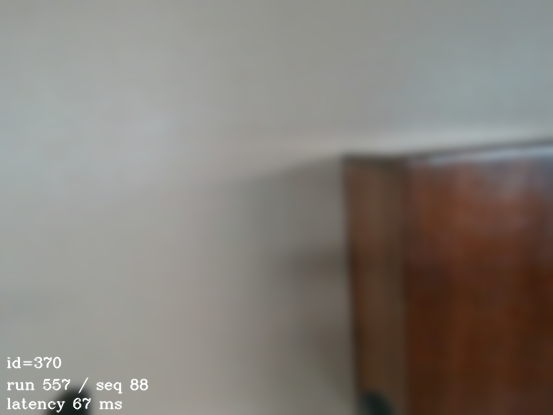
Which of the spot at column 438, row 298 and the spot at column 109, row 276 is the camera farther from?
The spot at column 109, row 276.

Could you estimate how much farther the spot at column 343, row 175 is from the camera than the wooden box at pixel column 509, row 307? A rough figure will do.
19 cm.

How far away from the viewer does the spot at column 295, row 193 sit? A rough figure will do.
55 cm.

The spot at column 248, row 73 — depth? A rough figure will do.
53 cm.

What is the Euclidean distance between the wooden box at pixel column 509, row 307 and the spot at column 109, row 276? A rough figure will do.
43 cm.

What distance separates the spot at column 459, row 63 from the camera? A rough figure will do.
54 cm.

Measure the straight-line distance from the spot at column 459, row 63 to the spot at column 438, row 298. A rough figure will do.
31 cm.

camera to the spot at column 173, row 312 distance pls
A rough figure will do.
56 cm.

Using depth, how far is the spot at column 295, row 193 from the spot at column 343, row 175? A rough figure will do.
6 cm.

